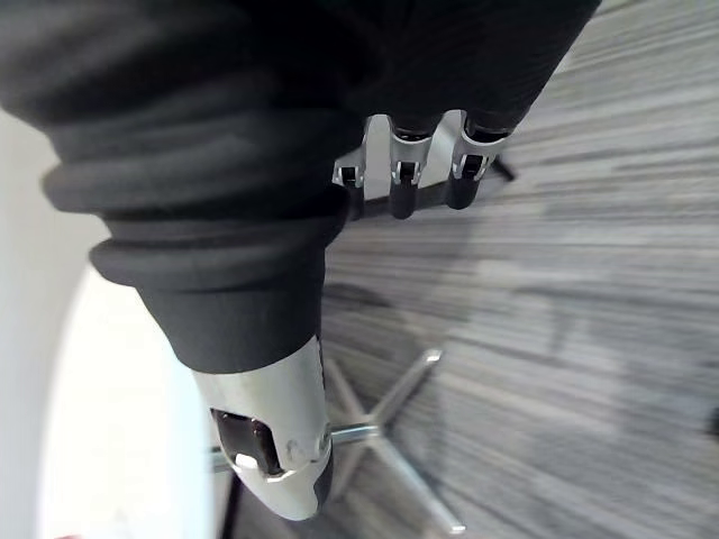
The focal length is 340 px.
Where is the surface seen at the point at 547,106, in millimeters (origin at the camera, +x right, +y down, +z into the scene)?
(370, -332, 639)

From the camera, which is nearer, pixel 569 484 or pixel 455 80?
pixel 455 80

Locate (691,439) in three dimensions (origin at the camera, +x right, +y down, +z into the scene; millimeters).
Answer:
(442, 204, 430)

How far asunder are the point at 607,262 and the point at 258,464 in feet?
2.048

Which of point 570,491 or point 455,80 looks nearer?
point 455,80

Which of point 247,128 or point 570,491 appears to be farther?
point 570,491

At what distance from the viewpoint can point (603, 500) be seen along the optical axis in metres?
0.482

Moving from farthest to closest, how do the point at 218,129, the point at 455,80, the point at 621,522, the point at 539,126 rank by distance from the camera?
1. the point at 539,126
2. the point at 621,522
3. the point at 455,80
4. the point at 218,129

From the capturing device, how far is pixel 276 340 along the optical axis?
0.070 meters

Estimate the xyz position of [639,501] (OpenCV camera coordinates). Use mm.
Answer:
(394, 299, 455)

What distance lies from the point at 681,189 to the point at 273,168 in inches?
26.07

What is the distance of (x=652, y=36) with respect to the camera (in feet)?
1.753

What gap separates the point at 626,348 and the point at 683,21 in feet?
1.695

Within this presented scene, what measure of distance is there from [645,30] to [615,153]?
21.1 centimetres

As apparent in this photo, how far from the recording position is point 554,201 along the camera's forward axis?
0.601m

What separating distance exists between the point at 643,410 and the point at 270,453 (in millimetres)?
595

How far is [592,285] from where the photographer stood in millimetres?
542

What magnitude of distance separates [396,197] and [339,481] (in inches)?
32.15

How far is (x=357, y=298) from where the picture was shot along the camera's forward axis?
0.914 m

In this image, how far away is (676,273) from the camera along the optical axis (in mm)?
472

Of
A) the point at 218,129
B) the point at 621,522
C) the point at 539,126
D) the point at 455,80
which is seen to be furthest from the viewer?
the point at 539,126

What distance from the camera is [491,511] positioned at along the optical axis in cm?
58.1

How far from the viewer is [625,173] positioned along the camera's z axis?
1.755 ft
